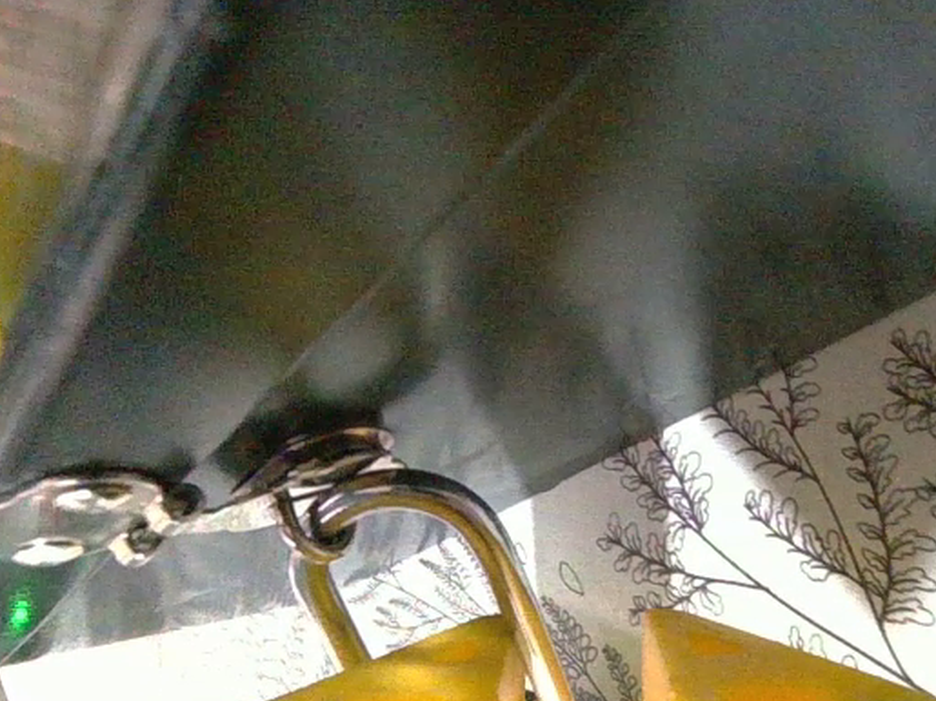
If the gripper were to line up with the shackle at (409, 487), would it shift left or right?
Answer:
left
left or right of the jaws: the clasp at (97, 494)
Answer:
left
My fingers vs the padlock at (511, 603): how far apart, left to right? Give it in inches.
Answer:
0.4 left
